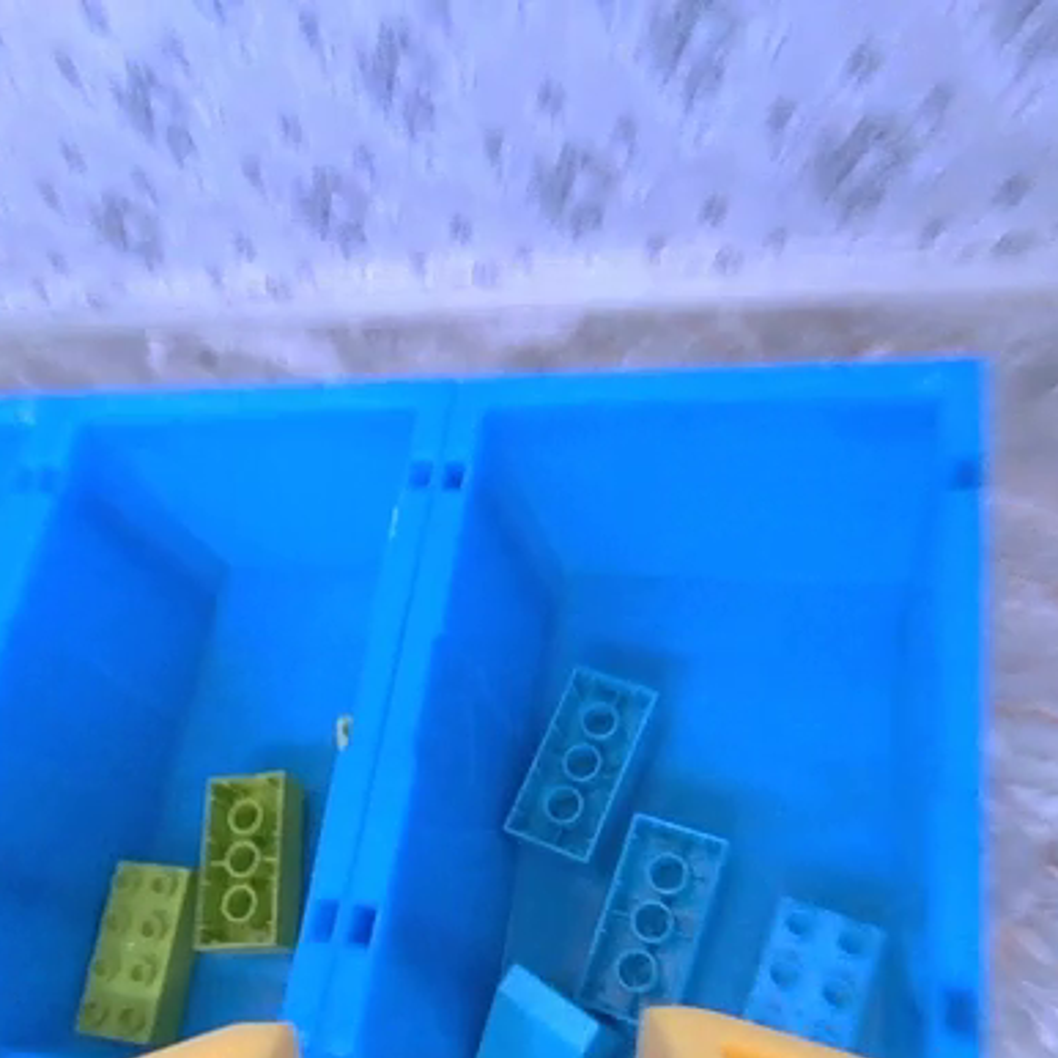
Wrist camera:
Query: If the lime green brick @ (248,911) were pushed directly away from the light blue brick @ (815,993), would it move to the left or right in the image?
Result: left
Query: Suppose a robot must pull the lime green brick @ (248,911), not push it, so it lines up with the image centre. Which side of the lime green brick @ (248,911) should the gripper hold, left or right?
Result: right
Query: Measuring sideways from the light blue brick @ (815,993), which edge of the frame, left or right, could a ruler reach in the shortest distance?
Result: right
